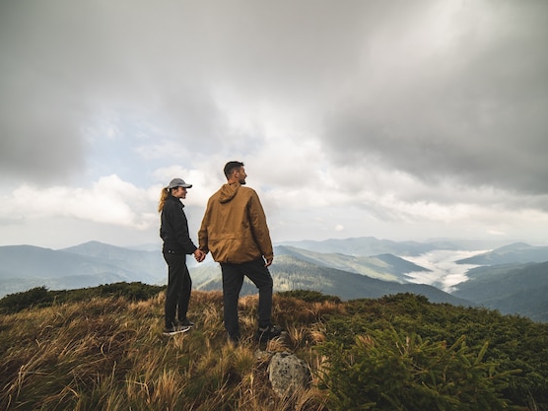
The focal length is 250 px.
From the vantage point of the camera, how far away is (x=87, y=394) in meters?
2.55

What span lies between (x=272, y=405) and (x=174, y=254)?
3.50 m

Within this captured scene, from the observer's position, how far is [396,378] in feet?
5.94

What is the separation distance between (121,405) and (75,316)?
3608mm

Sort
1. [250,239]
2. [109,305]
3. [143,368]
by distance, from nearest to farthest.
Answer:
[143,368], [250,239], [109,305]

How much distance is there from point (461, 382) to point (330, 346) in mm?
935

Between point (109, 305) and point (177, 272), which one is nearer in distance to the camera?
point (177, 272)

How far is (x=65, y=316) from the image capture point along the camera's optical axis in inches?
186

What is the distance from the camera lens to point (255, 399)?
245 cm

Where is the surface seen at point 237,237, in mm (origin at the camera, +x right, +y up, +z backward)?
(-620, -545, -4209)

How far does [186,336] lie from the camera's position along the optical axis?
14.2 ft

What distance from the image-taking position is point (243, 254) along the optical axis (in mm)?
4165

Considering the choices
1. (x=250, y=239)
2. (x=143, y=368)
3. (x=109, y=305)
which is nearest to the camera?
(x=143, y=368)

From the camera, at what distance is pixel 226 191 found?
14.8 feet

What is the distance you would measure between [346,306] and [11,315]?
847 cm

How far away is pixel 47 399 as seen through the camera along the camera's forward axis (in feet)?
7.76

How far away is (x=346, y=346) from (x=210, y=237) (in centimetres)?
280

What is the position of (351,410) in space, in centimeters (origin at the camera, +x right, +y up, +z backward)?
(54, -144, -176)

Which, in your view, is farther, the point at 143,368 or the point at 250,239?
the point at 250,239

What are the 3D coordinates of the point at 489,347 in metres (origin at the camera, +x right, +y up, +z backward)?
(3.07, -2.04, -3.62)

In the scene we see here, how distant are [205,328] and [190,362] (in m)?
1.71

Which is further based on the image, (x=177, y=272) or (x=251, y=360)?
(x=177, y=272)

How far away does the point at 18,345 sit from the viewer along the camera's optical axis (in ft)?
11.2
